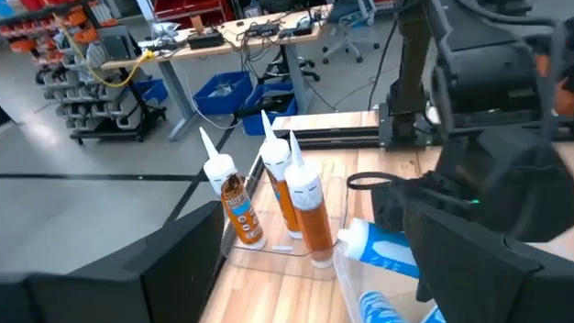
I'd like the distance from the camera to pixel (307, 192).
0.43 m
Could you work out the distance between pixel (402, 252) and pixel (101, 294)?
0.34 m
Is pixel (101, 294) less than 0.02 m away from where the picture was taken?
Nope
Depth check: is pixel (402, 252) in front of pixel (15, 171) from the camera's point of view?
Yep
